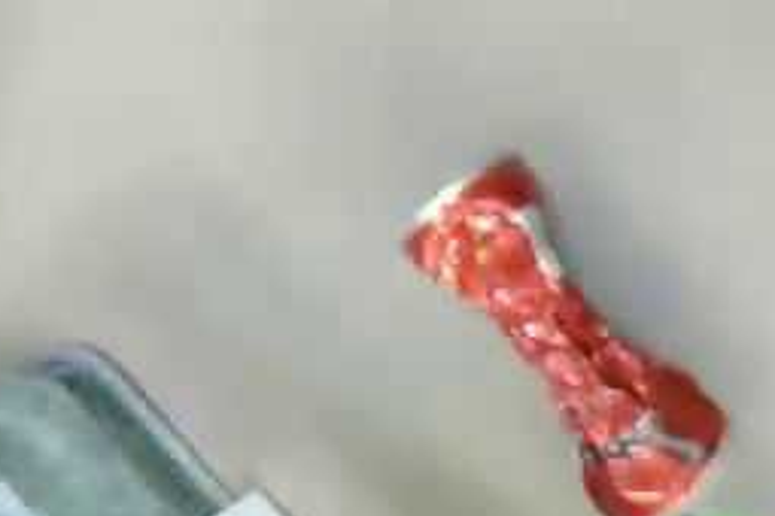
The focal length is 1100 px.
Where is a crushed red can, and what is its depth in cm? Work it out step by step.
Pixel: (648, 429)
Edge pixels: (457, 186), (688, 499)
Span in pixels = sqrt((688 - 457)^2 + (499 - 186)^2) = 389 px
Real span: about 12.1 cm
Distance from the camera = focal length * real span / span in pixels = 1100 * 12.1 / 389 = 34.2 cm
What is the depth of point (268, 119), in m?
0.407
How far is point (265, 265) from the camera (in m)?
0.404
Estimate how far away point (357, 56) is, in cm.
40.3
